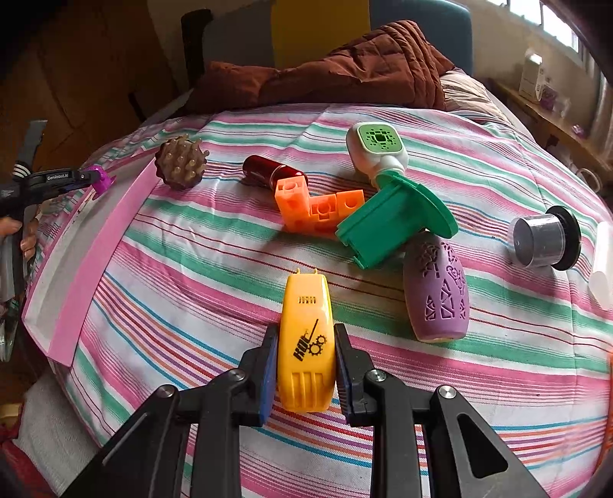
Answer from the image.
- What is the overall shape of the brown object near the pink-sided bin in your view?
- Round and knobbly
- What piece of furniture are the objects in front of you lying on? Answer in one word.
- Bed
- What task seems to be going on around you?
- Picking up scattered objects
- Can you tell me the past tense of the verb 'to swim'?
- It's 'swam'
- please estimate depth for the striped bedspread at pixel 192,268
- 16.9 centimeters
